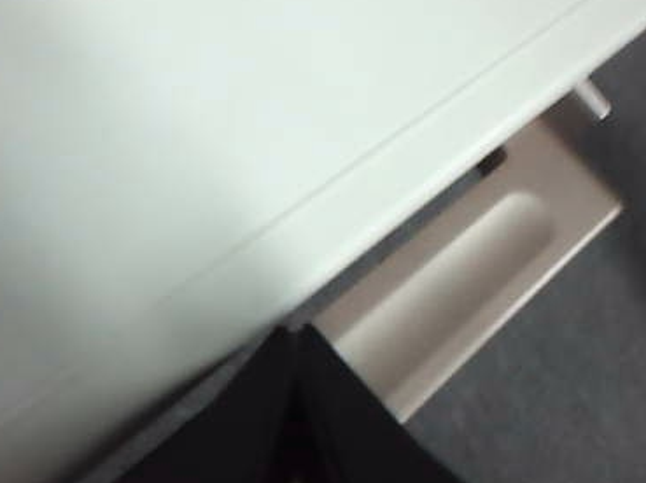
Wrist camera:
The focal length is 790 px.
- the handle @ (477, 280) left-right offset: Right: 3 centimetres.
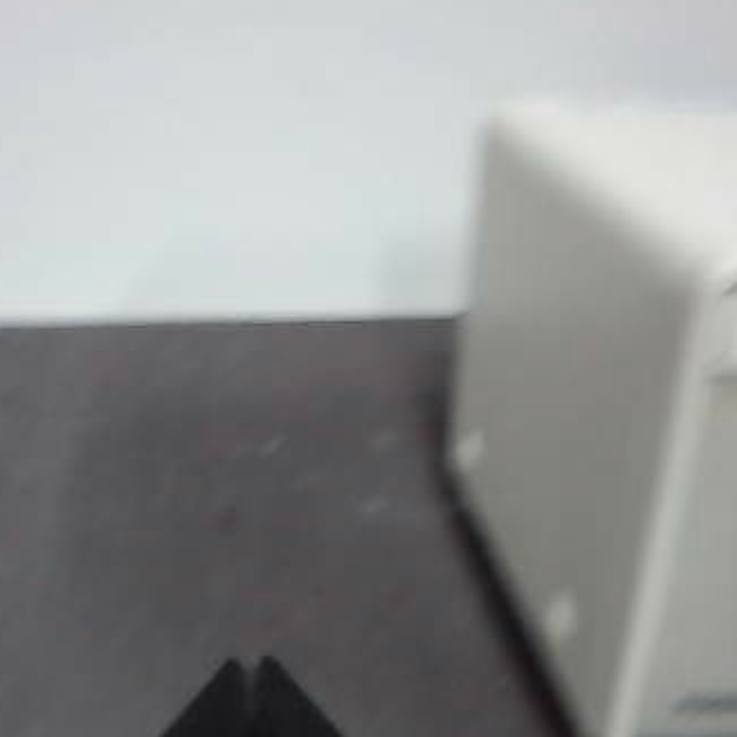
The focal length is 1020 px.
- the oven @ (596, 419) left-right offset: Right: 11 centimetres.
